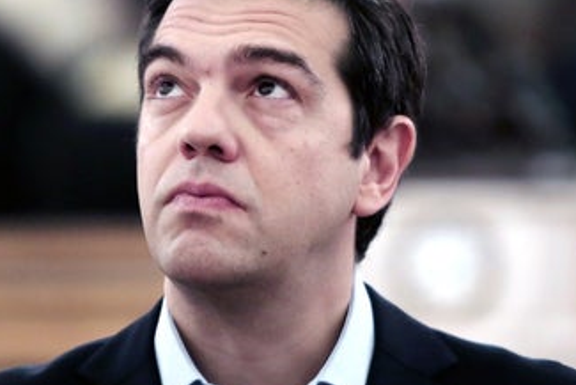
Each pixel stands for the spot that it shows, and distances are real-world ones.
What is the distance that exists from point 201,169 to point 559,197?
12452 millimetres

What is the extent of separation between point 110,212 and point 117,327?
2.14 ft

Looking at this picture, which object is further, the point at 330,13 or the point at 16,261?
the point at 16,261

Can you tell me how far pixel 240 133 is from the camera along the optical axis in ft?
20.0

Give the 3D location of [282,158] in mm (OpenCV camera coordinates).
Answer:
(-6, -40, 6173)

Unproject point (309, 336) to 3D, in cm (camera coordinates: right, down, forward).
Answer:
(3, 18, 640)

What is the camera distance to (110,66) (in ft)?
64.1

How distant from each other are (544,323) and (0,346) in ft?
6.86

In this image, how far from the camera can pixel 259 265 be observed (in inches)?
242

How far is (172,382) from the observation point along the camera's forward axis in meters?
6.33

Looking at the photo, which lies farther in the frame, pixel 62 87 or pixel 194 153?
pixel 62 87

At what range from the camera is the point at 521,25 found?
19943 millimetres

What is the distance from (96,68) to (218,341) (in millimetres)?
13238

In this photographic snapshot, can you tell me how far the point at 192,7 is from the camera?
629cm

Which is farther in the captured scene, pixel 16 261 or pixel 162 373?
pixel 16 261

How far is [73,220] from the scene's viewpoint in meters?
19.5

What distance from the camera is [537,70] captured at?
1982cm

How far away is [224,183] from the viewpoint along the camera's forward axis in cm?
607

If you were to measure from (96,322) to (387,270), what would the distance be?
156 centimetres

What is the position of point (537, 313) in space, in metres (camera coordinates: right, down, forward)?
(0.89, 0.43, 18.35)

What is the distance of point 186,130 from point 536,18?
13921 mm
